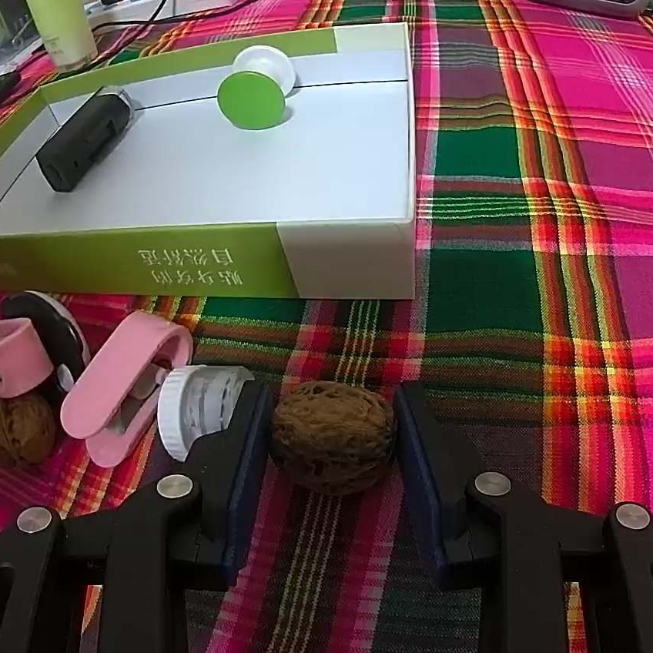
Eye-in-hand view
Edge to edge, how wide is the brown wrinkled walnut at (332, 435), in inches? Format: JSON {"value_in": 1.1}
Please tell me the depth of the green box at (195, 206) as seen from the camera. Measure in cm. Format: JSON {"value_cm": 19.8}
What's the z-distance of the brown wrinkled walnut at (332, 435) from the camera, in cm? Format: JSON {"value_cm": 10.1}
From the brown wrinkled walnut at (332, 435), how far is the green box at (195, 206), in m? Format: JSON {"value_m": 0.130}
